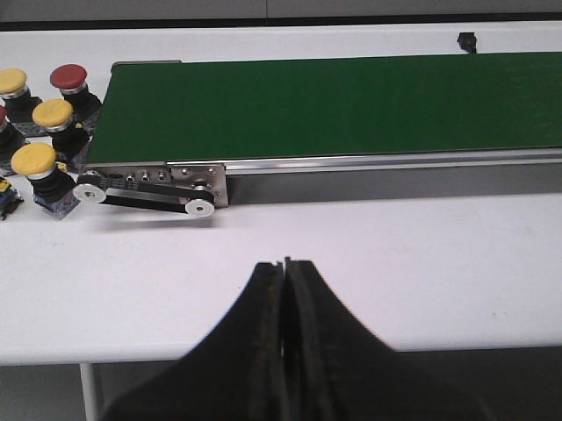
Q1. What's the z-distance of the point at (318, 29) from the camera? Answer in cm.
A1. 65.0

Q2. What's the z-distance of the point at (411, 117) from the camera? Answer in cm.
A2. 43.4

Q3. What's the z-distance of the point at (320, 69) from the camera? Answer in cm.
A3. 48.1

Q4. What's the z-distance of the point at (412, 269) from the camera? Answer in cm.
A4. 41.0

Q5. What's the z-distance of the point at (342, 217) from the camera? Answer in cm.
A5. 44.6

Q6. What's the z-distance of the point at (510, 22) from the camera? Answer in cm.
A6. 66.4

